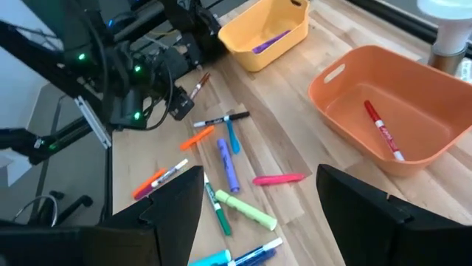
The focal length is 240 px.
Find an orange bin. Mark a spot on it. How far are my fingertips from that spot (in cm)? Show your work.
Where the fingertips would meet: at (264, 174), depth ≈ 10.9 cm
Orange bin: at (420, 99), depth ≈ 37.0 cm
Ahead = object depth − fingertip depth = 37.0 − 10.9 = 26.1 cm
Right of the fingertips ≈ 27.0 cm
Down from the fingertips ≈ -7.1 cm
Straight-line distance = √(ahead² + right² + down²) = √(26.1² + 27.0² + (-7.1)²) = 38.2 cm
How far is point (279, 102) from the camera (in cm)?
50.8
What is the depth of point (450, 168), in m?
0.328
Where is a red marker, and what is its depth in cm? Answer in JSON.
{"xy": [374, 115], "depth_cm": 40.1}
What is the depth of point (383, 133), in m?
0.381
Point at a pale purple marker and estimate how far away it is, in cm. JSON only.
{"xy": [233, 183], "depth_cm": 42.4}
